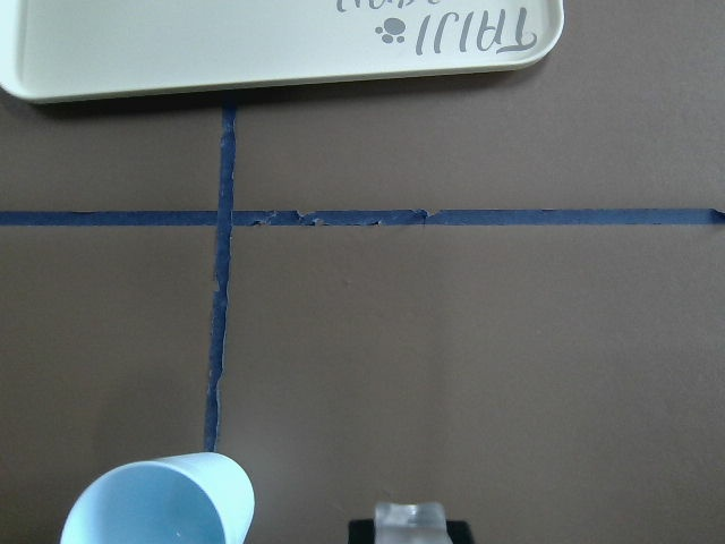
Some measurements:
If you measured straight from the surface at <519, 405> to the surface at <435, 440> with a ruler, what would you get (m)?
0.054 m.

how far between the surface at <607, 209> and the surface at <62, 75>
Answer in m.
0.370 m.

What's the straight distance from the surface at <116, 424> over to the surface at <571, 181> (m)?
0.319 m.

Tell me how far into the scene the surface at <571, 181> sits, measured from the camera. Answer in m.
0.328 m.

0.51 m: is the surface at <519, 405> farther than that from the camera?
No.

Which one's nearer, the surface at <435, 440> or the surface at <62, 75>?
The surface at <435, 440>.

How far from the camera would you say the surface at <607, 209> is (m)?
0.324 m.

